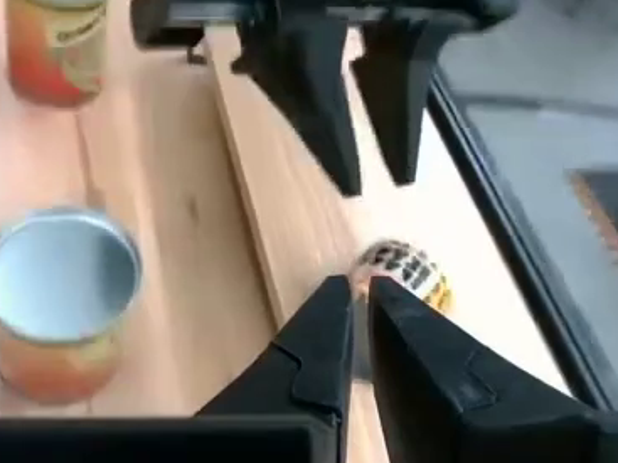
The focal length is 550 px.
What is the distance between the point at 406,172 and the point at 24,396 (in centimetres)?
23.4

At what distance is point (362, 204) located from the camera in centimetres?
41.0

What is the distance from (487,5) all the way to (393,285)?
0.667 ft

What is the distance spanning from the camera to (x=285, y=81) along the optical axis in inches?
9.15

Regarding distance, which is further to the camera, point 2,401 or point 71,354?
point 2,401

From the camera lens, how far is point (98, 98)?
42.5 cm

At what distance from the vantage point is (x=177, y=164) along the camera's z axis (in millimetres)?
419

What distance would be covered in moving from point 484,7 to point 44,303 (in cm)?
23.9

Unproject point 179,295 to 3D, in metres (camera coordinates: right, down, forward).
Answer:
(-0.085, 0.042, 0.363)

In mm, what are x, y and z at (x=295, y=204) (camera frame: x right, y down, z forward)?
(-9, -19, 385)

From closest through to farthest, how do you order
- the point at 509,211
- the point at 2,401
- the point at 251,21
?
the point at 251,21 < the point at 2,401 < the point at 509,211

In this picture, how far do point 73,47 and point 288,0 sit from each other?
0.224 meters

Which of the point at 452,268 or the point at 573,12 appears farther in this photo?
the point at 573,12

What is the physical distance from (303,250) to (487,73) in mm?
2293

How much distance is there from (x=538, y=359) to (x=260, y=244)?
0.213m

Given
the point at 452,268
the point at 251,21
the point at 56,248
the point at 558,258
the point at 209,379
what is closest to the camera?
the point at 251,21

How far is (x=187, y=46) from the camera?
0.245m

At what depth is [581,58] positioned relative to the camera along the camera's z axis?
280.7 cm

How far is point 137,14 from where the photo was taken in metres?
0.218

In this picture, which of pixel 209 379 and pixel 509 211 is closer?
pixel 209 379

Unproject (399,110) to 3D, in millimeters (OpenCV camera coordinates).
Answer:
(43, -57, 256)

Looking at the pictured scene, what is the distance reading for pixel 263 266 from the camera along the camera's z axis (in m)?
0.361

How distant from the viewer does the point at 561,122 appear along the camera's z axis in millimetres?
2383
